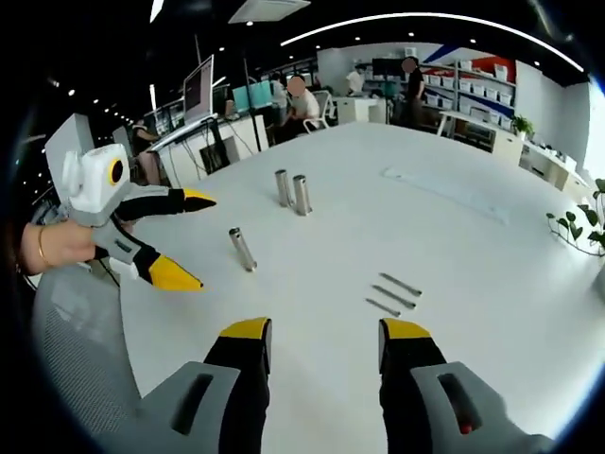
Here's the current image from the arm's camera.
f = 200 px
Looking at the spot at <431, 103> and the spot at <157, 180>, the camera sits closer to the spot at <157, 180>.
In this photo, of the spot at <227, 162> and the spot at <264, 291>, the more distant one is the spot at <227, 162>.
The straight-line distance between the spot at <264, 291> and the spot at <185, 92> is 97.9 centimeters.
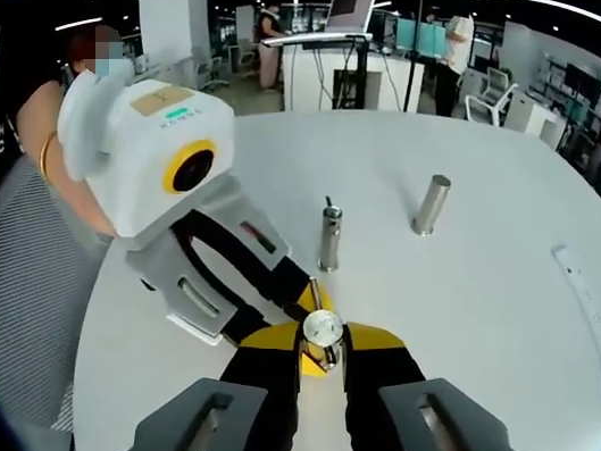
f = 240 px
Looking at the spot at <270, 217> and the spot at <218, 84>, the camera sits closer to the spot at <270, 217>.
In this photo, of the spot at <359, 286> and the spot at <462, 165>, the more distant one is the spot at <462, 165>.
The straight-line distance between the spot at <462, 165> and the spot at <359, 286> is 30.3 centimeters.
